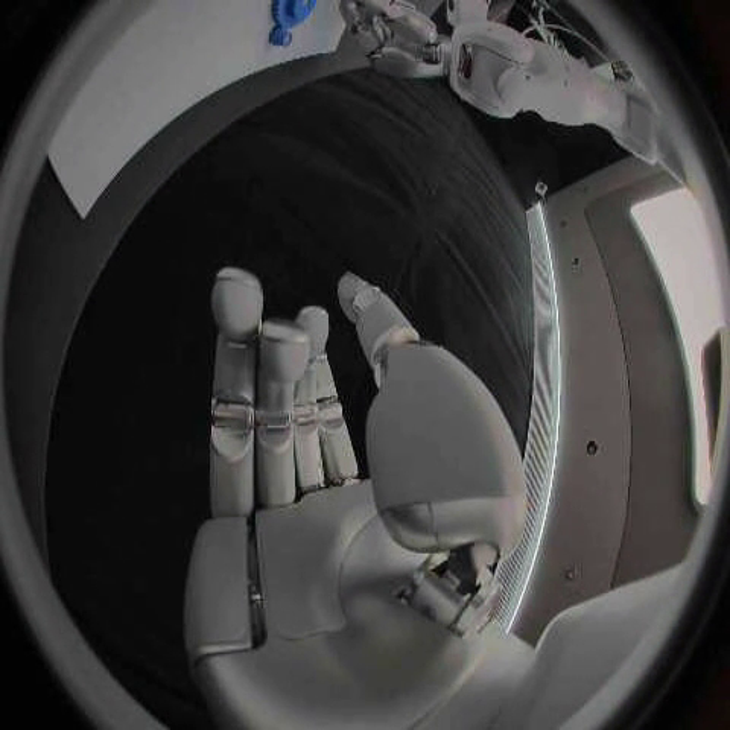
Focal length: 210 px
In this picture, how far from the camera is the spot at (513, 345)?
[A] 55.6 cm
[B] 81.7 cm
[C] 120.2 cm
=> C
Report the point-to-point distance between the spot at (511, 221) and the spot at (513, 345).
[A] 158.4 cm
[B] 107.6 cm
[C] 233.4 cm
[D] 343.7 cm
=> B
What is the true 3D distance from the spot at (317, 155) to the spot at (493, 248)?
[A] 65.0 cm
[B] 123.0 cm
=> B
